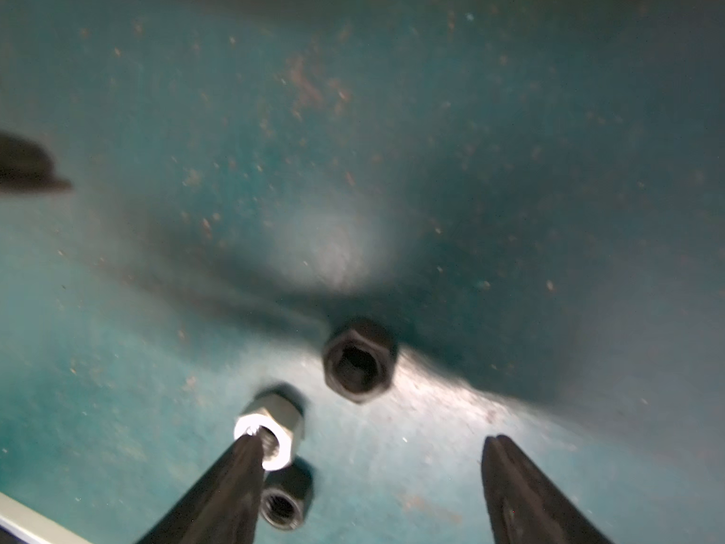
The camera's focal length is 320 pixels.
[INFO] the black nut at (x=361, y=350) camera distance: 4 inches
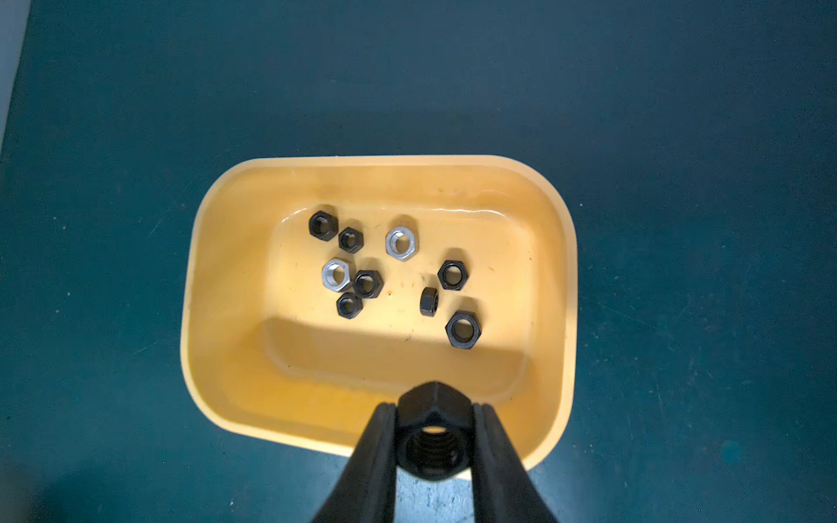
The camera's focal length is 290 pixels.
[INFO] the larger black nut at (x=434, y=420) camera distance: 3 inches
